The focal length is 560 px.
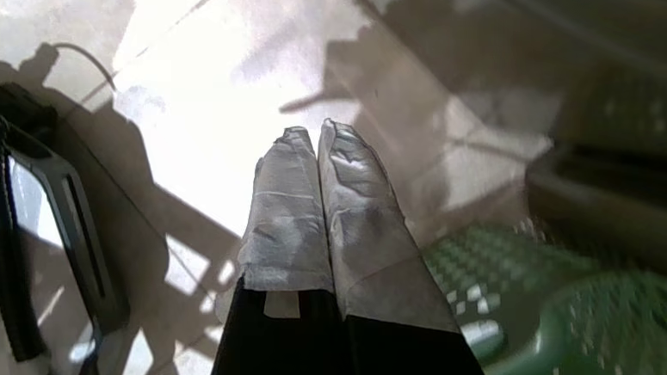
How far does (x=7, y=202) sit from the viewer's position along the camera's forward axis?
42.2cm

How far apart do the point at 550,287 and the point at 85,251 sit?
37.5 cm

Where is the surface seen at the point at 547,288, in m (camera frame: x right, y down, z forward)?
(0.148, 0.070, 0.412)

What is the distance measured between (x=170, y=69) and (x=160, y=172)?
0.127 metres

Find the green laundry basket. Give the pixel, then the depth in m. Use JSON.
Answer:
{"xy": [586, 369], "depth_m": 0.675}

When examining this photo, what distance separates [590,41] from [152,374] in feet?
2.042

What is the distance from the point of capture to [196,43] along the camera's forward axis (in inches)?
25.55

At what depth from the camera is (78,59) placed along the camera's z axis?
641 mm

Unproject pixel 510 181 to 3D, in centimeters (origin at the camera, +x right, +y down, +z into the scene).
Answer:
(21.2, -1.0, 70.4)

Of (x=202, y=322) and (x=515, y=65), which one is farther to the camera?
(x=202, y=322)

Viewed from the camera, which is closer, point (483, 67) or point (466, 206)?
point (483, 67)

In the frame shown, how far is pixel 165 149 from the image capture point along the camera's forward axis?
2.182 feet

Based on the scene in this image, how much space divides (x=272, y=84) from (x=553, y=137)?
31.3 cm

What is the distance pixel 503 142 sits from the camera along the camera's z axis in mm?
698

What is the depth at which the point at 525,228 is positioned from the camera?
0.705m

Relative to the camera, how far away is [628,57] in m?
0.327

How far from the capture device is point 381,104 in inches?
26.71

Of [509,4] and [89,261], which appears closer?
[509,4]
